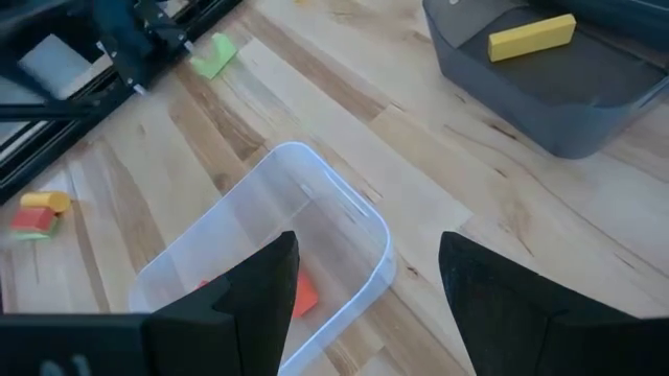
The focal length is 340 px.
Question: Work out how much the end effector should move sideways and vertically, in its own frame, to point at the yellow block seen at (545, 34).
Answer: Right by 0.186 meters / up by 0.083 meters.

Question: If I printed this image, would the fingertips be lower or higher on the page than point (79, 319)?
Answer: Higher.

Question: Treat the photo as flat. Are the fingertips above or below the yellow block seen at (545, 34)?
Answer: Below.

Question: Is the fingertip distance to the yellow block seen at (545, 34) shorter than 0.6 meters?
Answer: Yes.

